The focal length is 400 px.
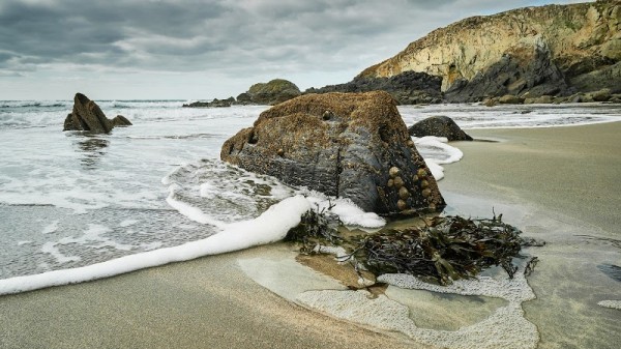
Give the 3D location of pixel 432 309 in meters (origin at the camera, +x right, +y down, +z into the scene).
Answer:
(0.57, 0.63, 1.89)

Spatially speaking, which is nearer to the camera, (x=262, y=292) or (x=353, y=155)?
(x=262, y=292)

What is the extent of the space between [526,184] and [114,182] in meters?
4.68

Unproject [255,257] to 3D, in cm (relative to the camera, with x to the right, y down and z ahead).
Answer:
(-35, 53, 255)

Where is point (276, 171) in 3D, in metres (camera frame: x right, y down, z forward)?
(-0.38, -0.04, 4.59)

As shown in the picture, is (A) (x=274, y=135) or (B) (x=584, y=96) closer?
(A) (x=274, y=135)

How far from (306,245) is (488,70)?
51.3 meters

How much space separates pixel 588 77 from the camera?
40.8m

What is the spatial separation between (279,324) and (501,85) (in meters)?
49.9

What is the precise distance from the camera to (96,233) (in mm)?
2941

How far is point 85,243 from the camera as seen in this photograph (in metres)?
2.73

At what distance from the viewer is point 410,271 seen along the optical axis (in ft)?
7.48

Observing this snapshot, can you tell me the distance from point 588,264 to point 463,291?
88 cm

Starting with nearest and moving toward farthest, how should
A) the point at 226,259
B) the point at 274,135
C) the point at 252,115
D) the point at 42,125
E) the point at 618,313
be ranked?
1. the point at 618,313
2. the point at 226,259
3. the point at 274,135
4. the point at 42,125
5. the point at 252,115

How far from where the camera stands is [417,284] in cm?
217

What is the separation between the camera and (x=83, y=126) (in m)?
12.3

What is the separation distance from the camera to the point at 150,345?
1578 mm

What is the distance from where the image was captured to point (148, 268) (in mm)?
2354

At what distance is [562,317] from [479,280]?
47 centimetres

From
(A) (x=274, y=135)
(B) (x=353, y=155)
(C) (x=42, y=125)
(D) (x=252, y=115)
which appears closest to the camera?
(B) (x=353, y=155)

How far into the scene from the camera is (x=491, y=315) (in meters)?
1.83

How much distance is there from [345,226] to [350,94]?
6.33 ft

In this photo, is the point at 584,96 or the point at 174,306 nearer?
the point at 174,306
